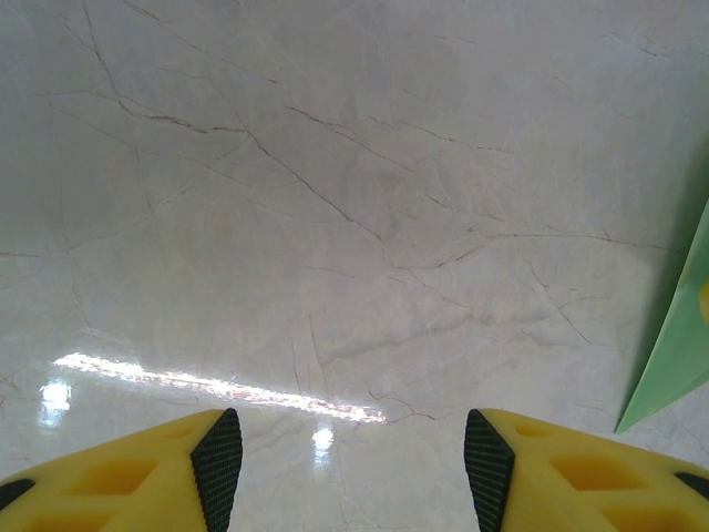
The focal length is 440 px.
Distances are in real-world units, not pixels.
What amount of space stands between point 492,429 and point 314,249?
0.091 metres

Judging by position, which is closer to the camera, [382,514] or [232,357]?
[232,357]

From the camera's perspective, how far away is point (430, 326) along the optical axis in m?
0.176

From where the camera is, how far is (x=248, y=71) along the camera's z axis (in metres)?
0.133

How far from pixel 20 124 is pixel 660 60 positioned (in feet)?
0.786

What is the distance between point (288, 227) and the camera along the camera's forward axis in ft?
0.484

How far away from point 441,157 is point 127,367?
5.13 inches

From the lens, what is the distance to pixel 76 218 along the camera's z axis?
12.6 centimetres

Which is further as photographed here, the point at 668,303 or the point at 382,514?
the point at 668,303

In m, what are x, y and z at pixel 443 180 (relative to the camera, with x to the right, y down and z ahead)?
(0.036, -0.033, 0.163)

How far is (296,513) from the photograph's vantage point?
0.174 metres

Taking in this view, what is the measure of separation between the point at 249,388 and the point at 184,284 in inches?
1.76

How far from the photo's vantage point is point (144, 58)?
0.123 m

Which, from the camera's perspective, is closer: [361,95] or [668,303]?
[361,95]

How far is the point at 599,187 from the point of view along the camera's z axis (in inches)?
7.48

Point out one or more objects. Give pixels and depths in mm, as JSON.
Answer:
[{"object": "plane", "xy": [678, 344], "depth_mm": 232}]

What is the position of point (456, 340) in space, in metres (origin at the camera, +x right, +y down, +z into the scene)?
(0.046, 0.031, 0.182)

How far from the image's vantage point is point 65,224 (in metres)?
0.125
